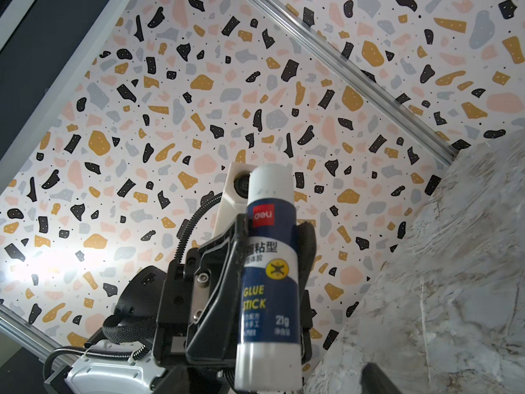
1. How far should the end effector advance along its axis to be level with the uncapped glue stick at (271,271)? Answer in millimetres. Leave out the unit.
25
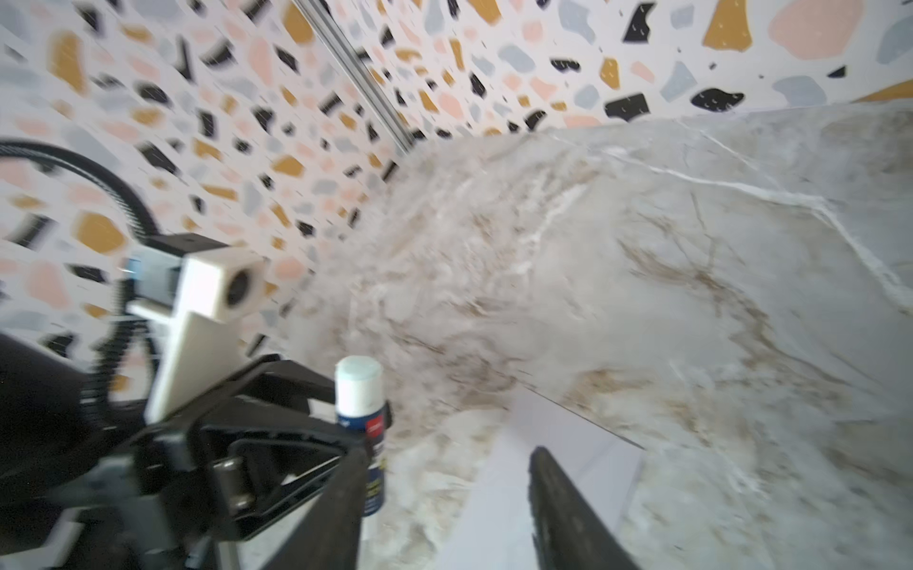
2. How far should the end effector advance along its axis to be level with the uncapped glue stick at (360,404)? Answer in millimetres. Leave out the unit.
57
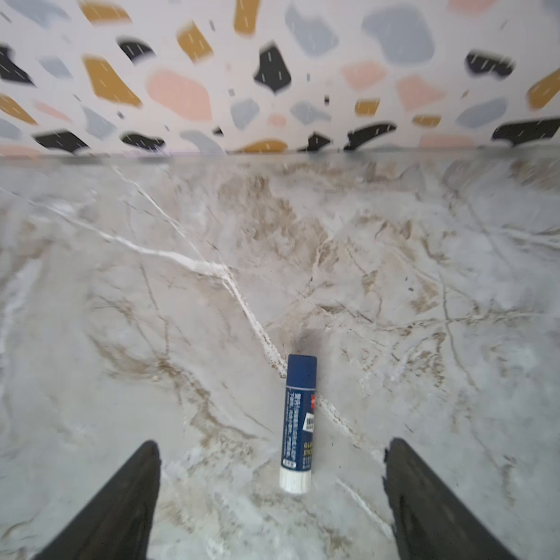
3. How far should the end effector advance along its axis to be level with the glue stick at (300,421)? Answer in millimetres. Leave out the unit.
114
